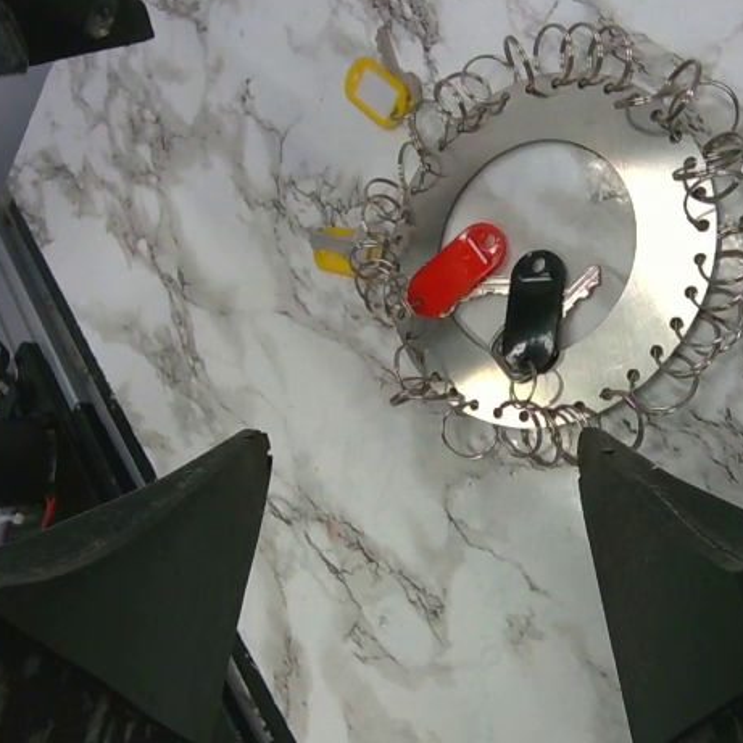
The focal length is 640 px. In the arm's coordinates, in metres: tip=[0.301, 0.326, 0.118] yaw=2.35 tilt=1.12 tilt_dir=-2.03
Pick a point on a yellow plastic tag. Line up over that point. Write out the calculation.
Yellow plastic tag: pixel (379, 94)
Spot straight below the gripper: (585, 445)
Offset right in the picture ≈ -0.092 m
Offset up in the picture ≈ 0.168 m
Picture right, in the arm's axes = (cos(yaw), sin(yaw)) = (cos(2.35), sin(2.35)) = (-0.703, 0.711)
Picture up, in the arm's axes = (-sin(yaw), cos(yaw)) = (-0.711, -0.703)
Move = offset right * picture right + offset up * picture up = -0.092 * (-0.703, 0.711) + 0.168 * (-0.711, -0.703) = (-0.055, -0.184) m
New position = tip + move = (0.301, 0.326) + (-0.055, -0.184) = (0.246, 0.142) m
Length of the move = sqrt((-0.055)^2 + (-0.184)^2) = 0.192 m
Lined up before the move (within 0.02 m)? 0.192 >= 0.02, so no
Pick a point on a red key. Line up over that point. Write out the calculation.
Red key: pixel (476, 252)
Spot straight below the gripper: (585, 445)
Offset right in the picture ≈ -0.039 m
Offset up in the picture ≈ 0.080 m
Picture right, in the arm's axes = (cos(yaw), sin(yaw)) = (cos(2.35), sin(2.35)) = (-0.703, 0.711)
Picture up, in the arm's axes = (-sin(yaw), cos(yaw)) = (-0.711, -0.703)
Move = offset right * picture right + offset up * picture up = -0.039 * (-0.703, 0.711) + 0.080 * (-0.711, -0.703) = (-0.029, -0.084) m
New position = tip + move = (0.301, 0.326) + (-0.029, -0.084) = (0.272, 0.242) m
Length of the move = sqrt((-0.029)^2 + (-0.084)^2) = 0.089 m
Lined up before the move (within 0.02 m)? 0.089 >= 0.02, so no
